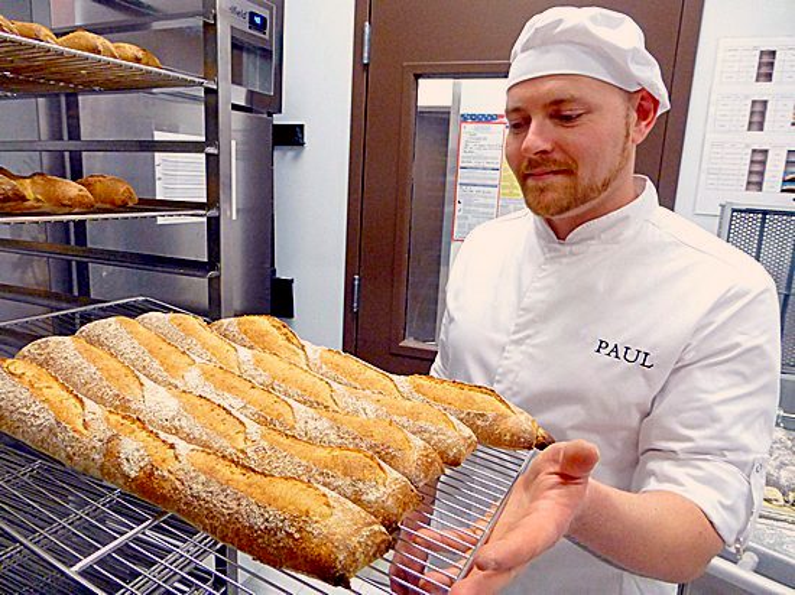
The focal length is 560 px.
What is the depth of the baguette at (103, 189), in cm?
128.9
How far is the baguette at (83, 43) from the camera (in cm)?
101.6
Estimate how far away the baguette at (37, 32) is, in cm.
94.3
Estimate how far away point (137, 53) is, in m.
1.09
